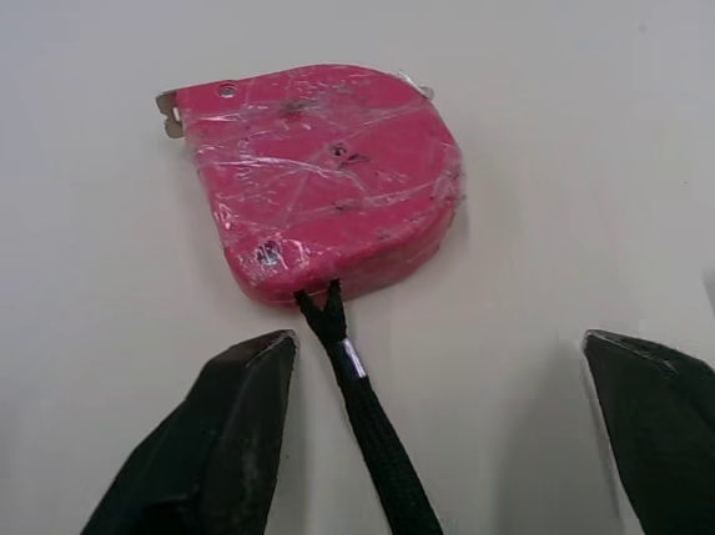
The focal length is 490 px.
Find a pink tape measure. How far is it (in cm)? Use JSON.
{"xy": [325, 173], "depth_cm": 10.4}
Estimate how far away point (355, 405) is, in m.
0.097
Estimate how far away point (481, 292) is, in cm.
11.3
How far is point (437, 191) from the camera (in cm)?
10.4
